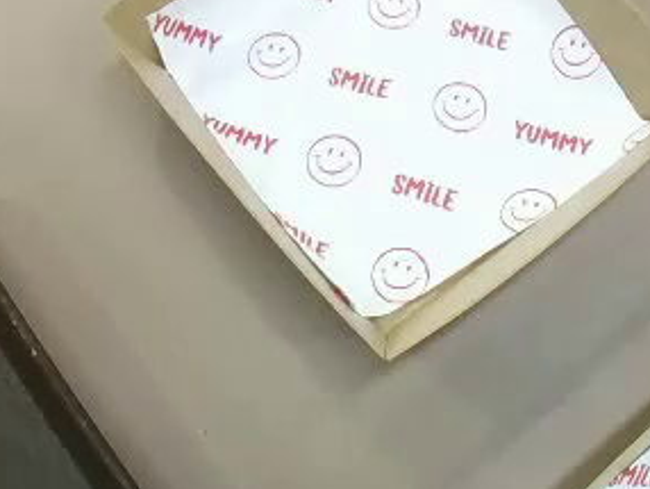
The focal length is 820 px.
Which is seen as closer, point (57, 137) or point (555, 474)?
point (555, 474)

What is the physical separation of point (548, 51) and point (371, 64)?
61 millimetres

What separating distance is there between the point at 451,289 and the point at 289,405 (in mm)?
61

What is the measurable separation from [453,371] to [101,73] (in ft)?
0.520

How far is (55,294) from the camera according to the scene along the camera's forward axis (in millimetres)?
260

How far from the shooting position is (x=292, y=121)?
0.269m

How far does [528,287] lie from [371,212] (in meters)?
0.054

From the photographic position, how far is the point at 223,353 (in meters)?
0.251

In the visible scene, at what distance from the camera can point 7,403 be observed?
9.74 inches

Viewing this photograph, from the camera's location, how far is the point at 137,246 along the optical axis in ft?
0.861

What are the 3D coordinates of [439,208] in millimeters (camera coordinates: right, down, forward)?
(36, -12, 258)

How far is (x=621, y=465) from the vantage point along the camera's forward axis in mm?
216

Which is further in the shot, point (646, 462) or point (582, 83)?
point (582, 83)

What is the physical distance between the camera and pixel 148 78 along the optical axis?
0.260 m

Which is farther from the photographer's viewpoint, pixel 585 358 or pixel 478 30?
pixel 478 30

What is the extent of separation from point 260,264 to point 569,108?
11.5cm

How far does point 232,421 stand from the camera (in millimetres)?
245

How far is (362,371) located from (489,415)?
0.134ft

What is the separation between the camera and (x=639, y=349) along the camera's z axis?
0.243 metres

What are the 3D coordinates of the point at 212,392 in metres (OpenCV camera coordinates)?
(-0.035, 0.045, 0.248)

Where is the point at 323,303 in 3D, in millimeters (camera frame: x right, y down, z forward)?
(0, 18, 253)
